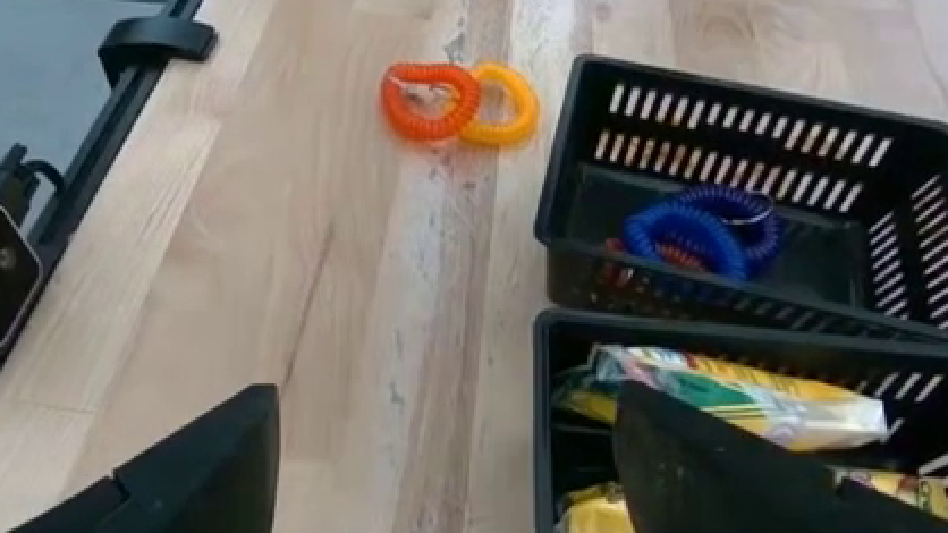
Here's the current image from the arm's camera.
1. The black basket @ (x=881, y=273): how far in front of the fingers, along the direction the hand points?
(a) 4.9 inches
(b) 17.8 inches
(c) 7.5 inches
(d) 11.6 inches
c
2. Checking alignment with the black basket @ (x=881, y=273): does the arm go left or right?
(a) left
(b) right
b
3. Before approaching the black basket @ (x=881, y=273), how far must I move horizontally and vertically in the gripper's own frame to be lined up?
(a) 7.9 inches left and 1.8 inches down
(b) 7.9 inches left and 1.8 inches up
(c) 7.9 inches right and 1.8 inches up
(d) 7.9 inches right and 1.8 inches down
d
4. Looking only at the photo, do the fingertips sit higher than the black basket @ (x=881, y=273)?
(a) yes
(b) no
b
